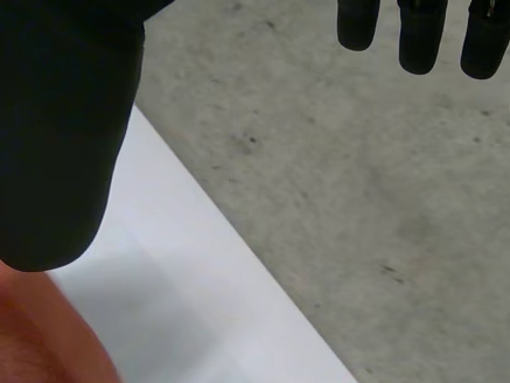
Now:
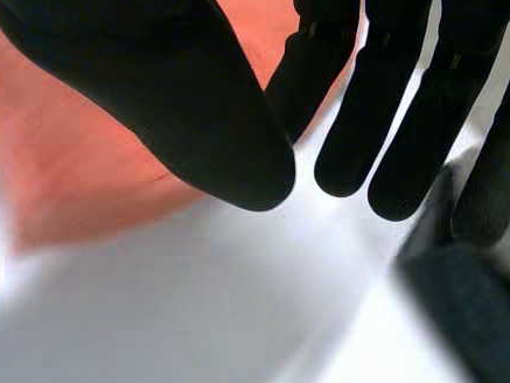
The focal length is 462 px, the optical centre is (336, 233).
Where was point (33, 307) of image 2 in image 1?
out of view
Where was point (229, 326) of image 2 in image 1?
out of view
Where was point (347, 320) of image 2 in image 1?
out of view
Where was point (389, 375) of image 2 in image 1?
out of view
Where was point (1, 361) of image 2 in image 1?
out of view
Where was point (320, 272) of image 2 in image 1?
out of view
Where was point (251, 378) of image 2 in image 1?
out of view
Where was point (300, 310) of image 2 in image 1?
out of view
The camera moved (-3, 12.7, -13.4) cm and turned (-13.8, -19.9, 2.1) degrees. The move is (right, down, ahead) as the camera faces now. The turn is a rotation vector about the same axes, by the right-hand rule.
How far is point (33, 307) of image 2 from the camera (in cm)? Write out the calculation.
In image 1: out of view, so can't triangulate
Depth by eye ≈ 16.4 cm
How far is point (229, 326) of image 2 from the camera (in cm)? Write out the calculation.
In image 1: out of view, so can't triangulate
Depth by eye ≈ 21.0 cm
